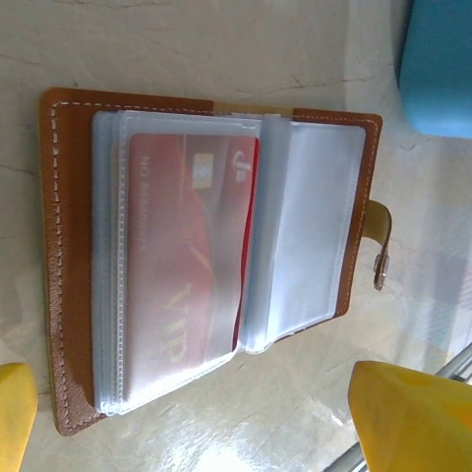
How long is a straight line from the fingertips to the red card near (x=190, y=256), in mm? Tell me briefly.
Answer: Measured at the fingertips, my distance to the red card near (x=190, y=256) is 44mm.
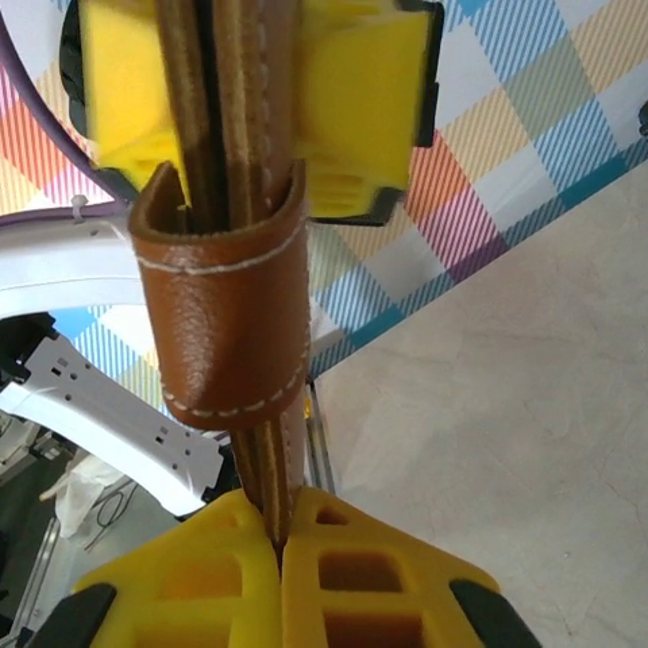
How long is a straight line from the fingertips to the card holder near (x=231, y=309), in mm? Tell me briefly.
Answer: Measured at the fingertips, my distance to the card holder near (x=231, y=309) is 52mm.
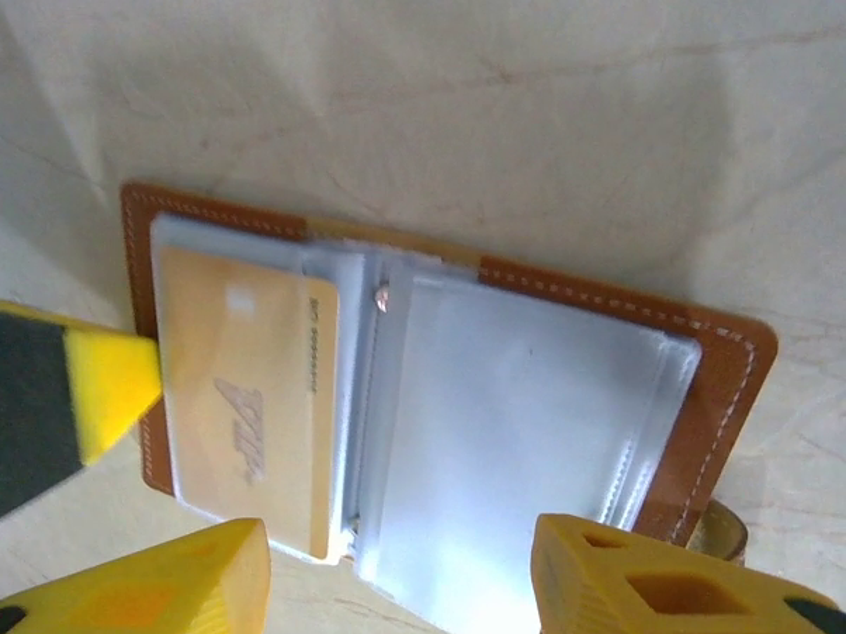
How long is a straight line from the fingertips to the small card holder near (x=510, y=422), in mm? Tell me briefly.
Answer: Measured at the fingertips, my distance to the small card holder near (x=510, y=422) is 46mm.
